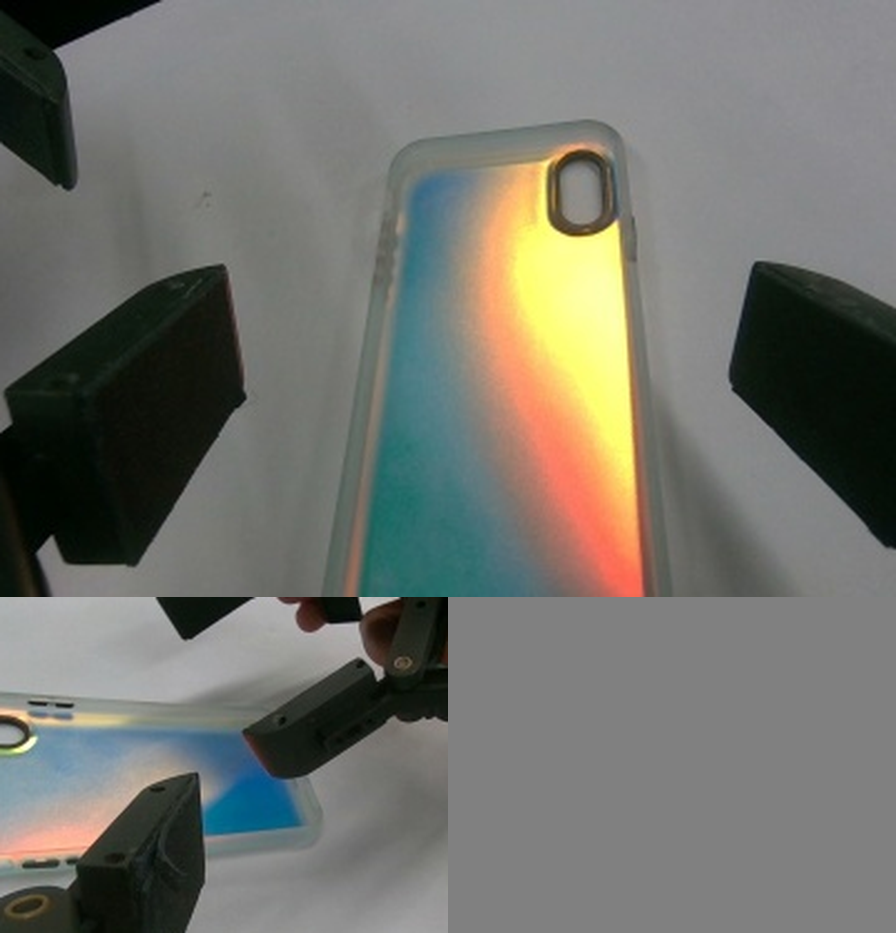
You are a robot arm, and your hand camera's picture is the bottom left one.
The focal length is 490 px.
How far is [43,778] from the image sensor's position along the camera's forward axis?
200mm

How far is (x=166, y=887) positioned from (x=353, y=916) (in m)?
0.137

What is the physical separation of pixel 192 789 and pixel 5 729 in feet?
0.461

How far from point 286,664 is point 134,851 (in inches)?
9.22

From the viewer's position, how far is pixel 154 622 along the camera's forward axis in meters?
0.279

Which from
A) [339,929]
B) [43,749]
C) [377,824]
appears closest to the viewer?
[339,929]

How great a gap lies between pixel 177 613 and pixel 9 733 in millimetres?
82

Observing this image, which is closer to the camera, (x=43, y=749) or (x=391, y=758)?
(x=43, y=749)

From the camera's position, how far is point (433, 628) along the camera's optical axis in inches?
5.26

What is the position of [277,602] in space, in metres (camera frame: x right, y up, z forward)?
(0.037, 0.108, 0.328)

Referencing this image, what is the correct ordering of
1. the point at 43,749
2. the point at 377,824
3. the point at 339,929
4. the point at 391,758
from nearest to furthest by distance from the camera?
the point at 339,929, the point at 43,749, the point at 377,824, the point at 391,758

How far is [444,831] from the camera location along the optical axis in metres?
0.237

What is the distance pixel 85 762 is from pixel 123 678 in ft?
0.182

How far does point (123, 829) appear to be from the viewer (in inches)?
3.09

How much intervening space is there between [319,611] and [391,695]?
3.91 inches

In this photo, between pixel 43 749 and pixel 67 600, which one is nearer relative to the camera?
pixel 43 749

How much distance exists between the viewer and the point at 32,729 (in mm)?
213

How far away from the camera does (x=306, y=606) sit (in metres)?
0.219

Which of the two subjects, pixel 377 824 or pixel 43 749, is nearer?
pixel 43 749

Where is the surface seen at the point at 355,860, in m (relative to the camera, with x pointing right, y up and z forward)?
(0.060, -0.043, 0.211)

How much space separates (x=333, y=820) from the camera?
223 millimetres

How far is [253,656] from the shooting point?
28.5 centimetres

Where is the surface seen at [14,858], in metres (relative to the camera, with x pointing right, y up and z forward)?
(-0.070, -0.032, 0.176)
